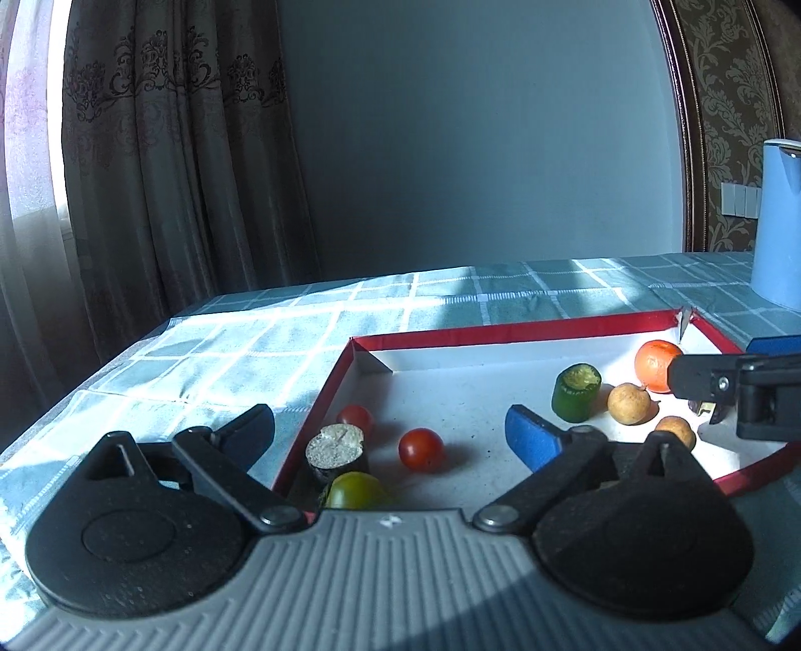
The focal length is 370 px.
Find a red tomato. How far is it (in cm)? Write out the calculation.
Location: (421, 448)
Edge pixels: (398, 449), (444, 449)
Apparent size = 444 - 398 = 46 px
Real size ≈ 2.7 cm
Depth = focal length * real size / apparent size = 370 * 2.7 / 46 = 21.7 cm
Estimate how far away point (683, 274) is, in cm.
44.6
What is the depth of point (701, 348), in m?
0.244
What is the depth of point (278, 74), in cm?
109.9
